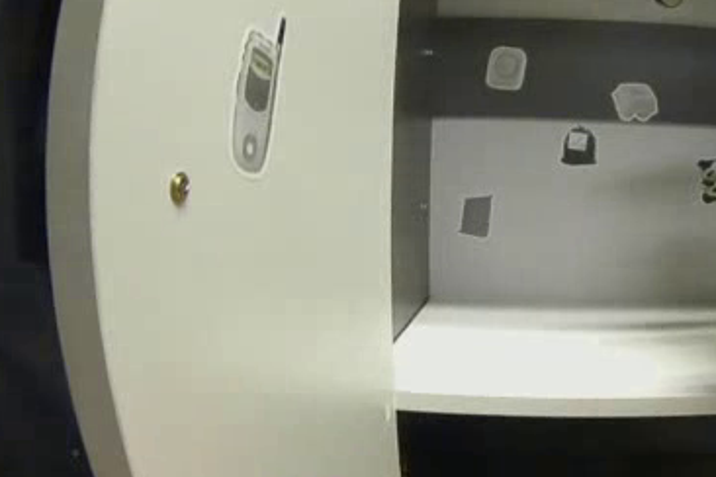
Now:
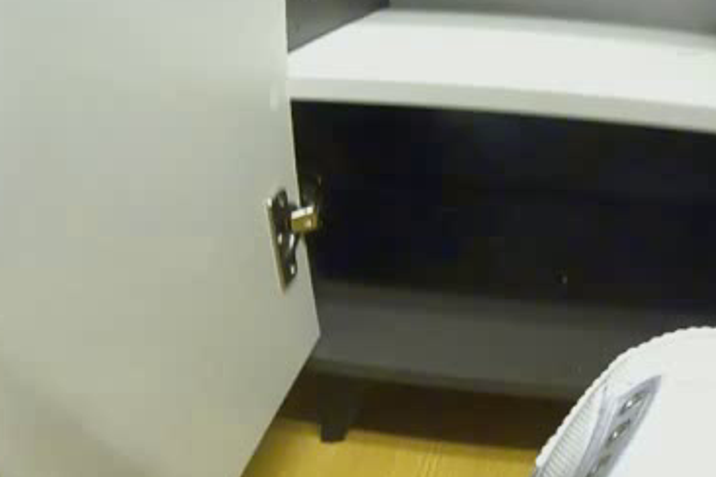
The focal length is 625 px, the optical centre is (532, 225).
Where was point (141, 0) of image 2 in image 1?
[315, 345]
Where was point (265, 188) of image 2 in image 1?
out of view
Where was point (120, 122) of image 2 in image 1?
[304, 449]
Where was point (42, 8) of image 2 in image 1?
[262, 368]
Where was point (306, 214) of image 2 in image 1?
out of view
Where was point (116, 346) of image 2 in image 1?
out of view
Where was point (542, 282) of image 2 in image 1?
out of view
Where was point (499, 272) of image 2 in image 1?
out of view
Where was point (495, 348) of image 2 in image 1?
out of view
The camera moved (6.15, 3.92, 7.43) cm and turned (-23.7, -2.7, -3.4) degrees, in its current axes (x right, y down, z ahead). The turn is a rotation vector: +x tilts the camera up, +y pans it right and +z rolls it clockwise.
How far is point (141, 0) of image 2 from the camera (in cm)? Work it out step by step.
Same point in image 1: (315, 345)
Lens distortion: too large to triangulate
Depth ≈ 18.2 cm
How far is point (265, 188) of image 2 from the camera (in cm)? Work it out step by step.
Same point in image 1: out of view, so can't triangulate
Depth ≈ 31.3 cm
